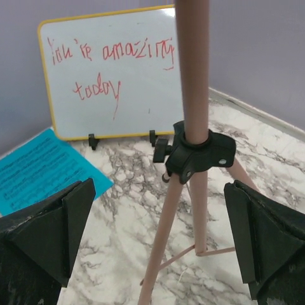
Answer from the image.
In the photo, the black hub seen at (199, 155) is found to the right of the gripper.
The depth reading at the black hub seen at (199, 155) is 0.202 m.
